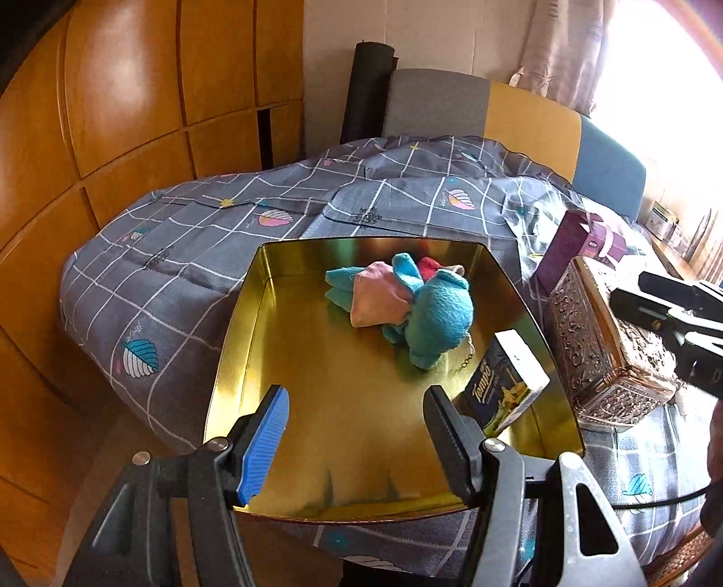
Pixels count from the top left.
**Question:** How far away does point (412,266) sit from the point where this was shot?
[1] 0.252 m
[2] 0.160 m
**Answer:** 1

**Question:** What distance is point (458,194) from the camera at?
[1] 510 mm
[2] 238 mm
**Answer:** 1

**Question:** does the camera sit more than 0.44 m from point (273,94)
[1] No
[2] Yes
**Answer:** 2

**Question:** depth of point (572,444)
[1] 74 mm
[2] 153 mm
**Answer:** 2

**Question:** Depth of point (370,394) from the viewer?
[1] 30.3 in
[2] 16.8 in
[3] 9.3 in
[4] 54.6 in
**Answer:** 3

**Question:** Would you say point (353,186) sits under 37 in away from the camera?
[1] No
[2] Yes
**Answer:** 2

